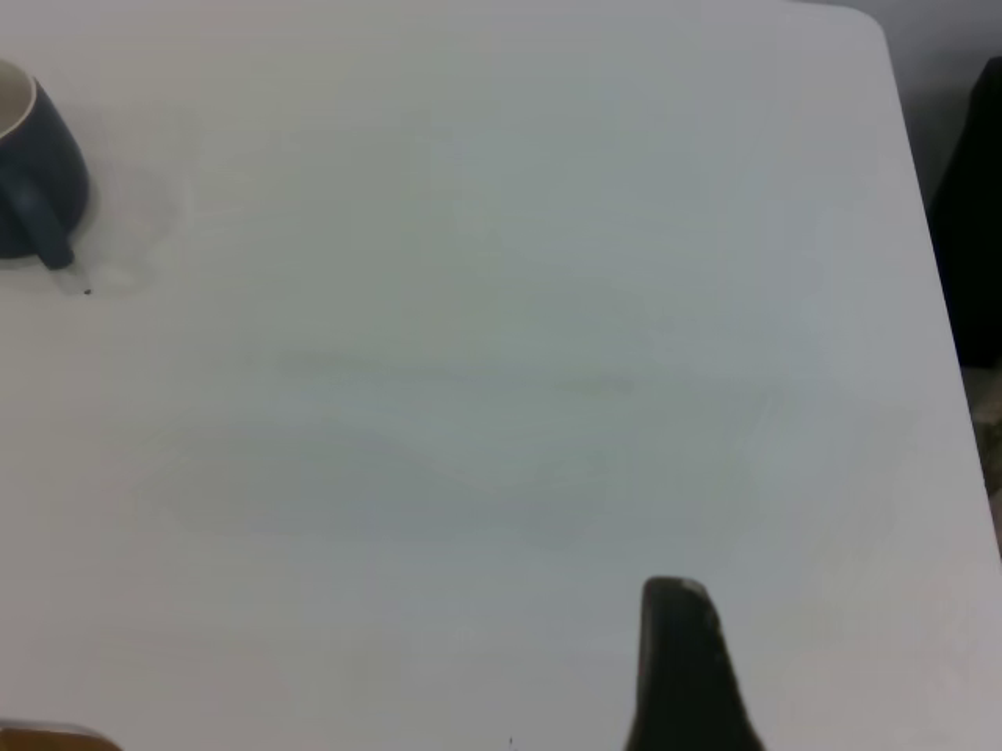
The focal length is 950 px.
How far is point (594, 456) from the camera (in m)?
0.512
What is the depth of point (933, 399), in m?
0.543
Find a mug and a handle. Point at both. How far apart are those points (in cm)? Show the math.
Mug: pixel (43, 171), depth ~ 52.5 cm
Handle: pixel (36, 215), depth ~ 51.8 cm
Difference in the image plane ~ 2.5 cm
Depth difference = 52.5 - 51.8 = 0.7 cm
Distance = sqrt(difference in the image plane**2 + depth difference**2) = sqrt(2.5**2 + 0.7**2) = 2.6 cm
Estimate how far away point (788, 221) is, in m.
0.606
